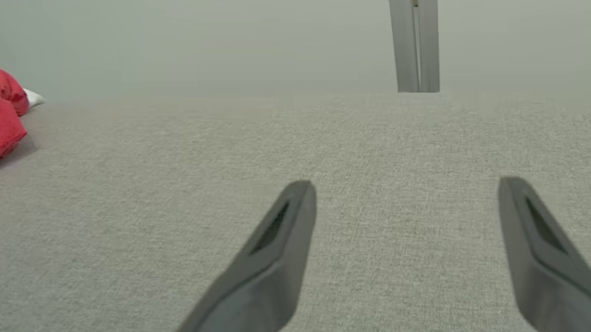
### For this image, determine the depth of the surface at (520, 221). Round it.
0.09 m

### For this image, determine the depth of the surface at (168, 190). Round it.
0.37 m

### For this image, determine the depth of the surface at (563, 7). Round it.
0.61 m

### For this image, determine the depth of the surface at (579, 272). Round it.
0.07 m

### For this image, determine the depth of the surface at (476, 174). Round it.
0.31 m

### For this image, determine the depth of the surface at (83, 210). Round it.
0.37 m

